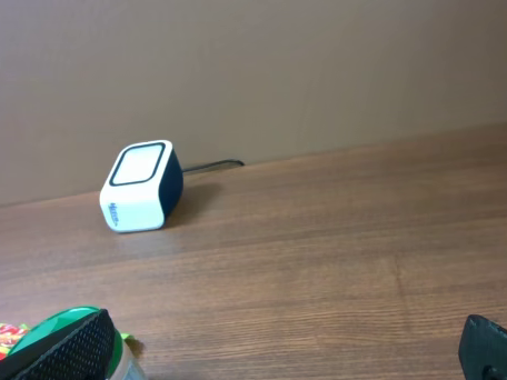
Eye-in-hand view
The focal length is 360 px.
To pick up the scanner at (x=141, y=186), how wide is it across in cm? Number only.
11.4

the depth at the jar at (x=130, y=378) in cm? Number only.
22.7

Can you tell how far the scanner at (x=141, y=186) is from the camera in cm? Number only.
48.3

